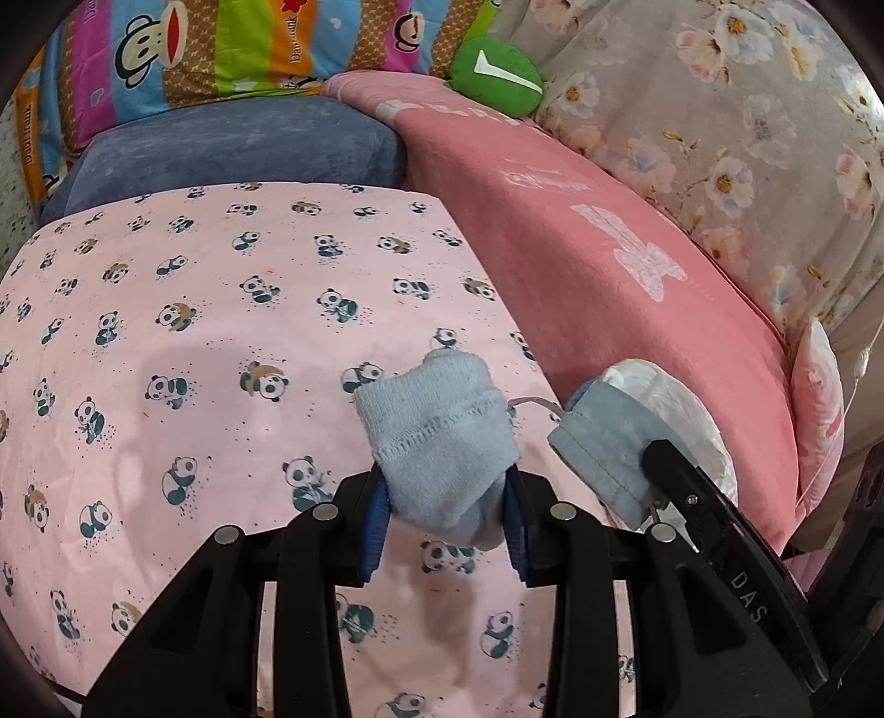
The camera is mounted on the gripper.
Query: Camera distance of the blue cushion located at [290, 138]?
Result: 49.9 cm
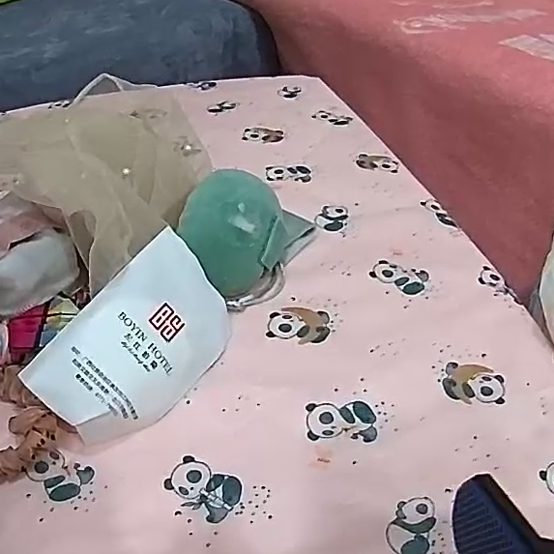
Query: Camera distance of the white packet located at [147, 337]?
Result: 28.5 cm
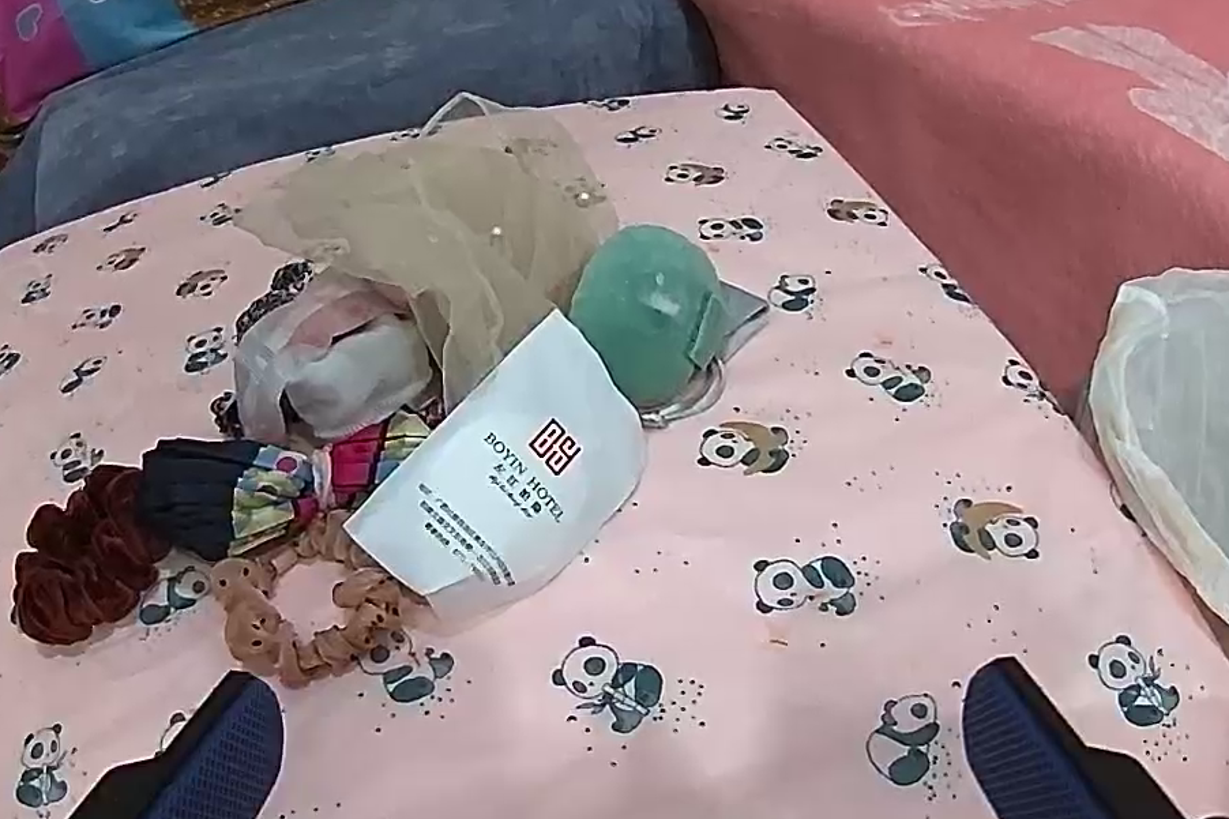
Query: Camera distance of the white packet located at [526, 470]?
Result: 28.3 cm
